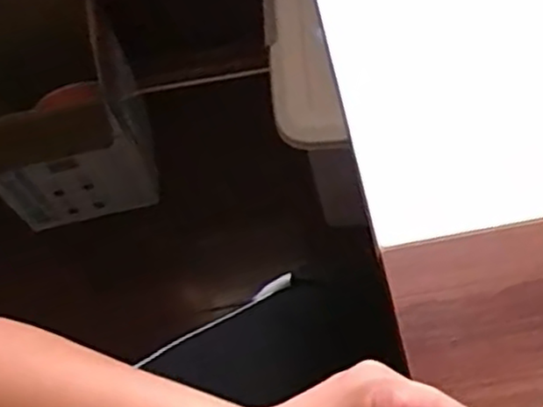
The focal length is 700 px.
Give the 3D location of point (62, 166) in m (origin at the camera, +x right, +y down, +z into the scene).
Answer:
(-0.325, -0.057, 1.123)

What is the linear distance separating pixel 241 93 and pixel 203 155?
0.15 meters

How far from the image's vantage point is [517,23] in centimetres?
61.9

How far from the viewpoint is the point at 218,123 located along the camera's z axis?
4.595 feet

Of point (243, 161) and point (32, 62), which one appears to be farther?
point (243, 161)

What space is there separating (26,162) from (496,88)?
733mm

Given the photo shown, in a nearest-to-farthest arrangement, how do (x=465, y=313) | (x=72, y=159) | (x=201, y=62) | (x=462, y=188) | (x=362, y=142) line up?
(x=465, y=313) < (x=362, y=142) < (x=462, y=188) < (x=72, y=159) < (x=201, y=62)

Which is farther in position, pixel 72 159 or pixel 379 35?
pixel 72 159

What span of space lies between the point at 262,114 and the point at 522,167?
79.3 cm

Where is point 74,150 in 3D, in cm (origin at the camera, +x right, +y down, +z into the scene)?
(-29.7, -7.9, 108.8)

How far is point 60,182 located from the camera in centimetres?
116.0

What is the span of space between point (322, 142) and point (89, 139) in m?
0.38

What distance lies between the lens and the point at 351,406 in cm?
27.5

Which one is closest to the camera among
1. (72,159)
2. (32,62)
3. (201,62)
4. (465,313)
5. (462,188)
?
(465,313)

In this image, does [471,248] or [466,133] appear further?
[466,133]

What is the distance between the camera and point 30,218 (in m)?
1.24

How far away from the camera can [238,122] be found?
1.40m

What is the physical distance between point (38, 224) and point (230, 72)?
0.46 metres

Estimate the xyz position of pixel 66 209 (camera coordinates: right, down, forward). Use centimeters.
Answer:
(-35.2, 1.1, 123.1)

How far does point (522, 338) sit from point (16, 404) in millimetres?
274

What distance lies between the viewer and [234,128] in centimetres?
140.4

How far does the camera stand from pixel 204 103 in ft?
4.58

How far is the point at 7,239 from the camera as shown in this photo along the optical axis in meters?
1.45
